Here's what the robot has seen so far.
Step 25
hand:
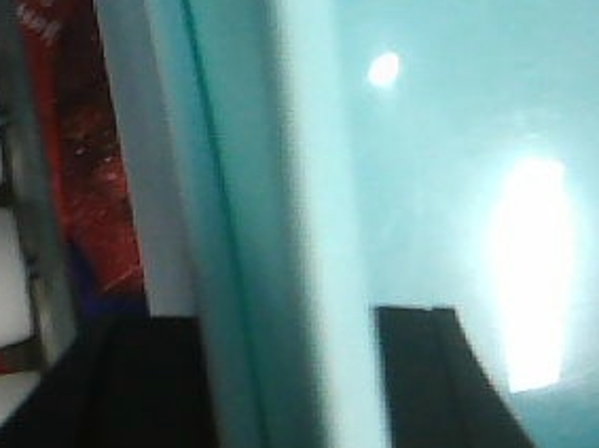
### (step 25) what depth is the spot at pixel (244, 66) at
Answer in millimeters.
About 82 mm

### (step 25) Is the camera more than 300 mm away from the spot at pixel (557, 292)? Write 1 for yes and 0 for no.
0

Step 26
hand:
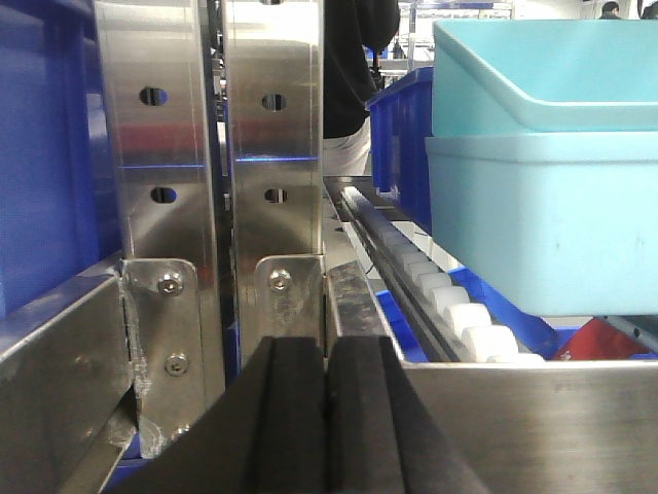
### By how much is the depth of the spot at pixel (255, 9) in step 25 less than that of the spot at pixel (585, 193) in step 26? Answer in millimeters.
191 mm

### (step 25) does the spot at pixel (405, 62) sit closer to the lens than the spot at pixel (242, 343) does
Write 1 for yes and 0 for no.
0

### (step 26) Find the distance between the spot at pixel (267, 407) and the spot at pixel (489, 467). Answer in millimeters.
About 131 mm

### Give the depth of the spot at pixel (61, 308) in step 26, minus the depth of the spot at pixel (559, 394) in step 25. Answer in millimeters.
38 mm

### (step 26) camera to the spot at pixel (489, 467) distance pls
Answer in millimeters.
About 183 mm

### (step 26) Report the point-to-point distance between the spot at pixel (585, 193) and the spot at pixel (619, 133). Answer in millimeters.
About 34 mm

